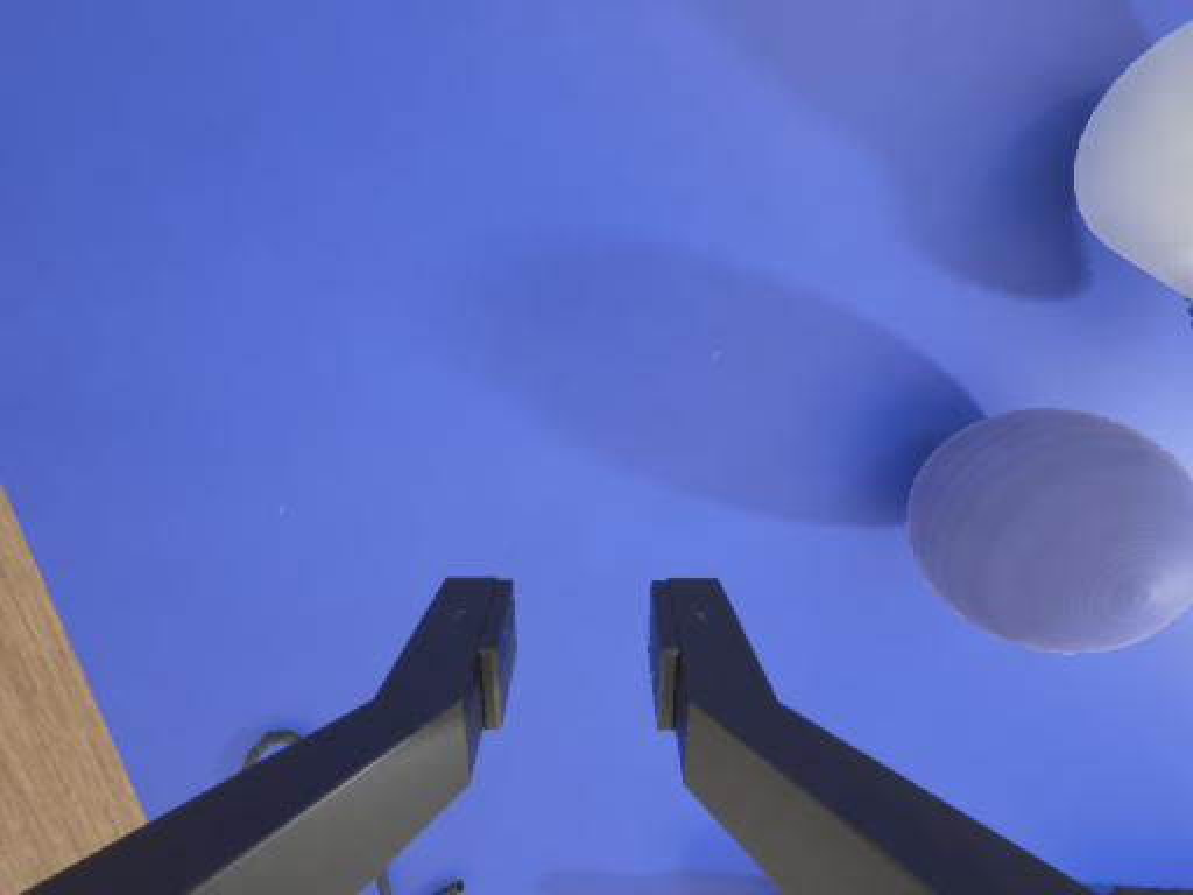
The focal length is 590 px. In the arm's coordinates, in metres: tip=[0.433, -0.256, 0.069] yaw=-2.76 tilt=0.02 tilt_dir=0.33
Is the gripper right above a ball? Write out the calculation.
Ball: at (1056, 530)
Spot straight below the gripper: (599, 392)
Gap right in the picture ≈ 0.109 m
Gap up in the picture ≈ -0.016 m
Picture right, in the arm's axes = (cos(yaw), sin(yaw)) = (cos(-2.76), sin(-2.76)) = (-0.928, -0.372)
Picture up, in the arm's axes = (-sin(yaw), cos(yaw)) = (0.372, -0.928)
Move = gap right * picture right + gap up * picture up = 0.109 * (-0.928, -0.372) + (-0.016) * (0.372, -0.928) = (-0.107, -0.026) m
Goal = tip + move = (0.433, -0.256) + (-0.107, -0.026) = (0.326, -0.282) m
Distance to move = sqrt((-0.107)^2 + (-0.026)^2) = 0.110 m
Lined up (within 0.02 m)? 0.110 >= 0.02, so no
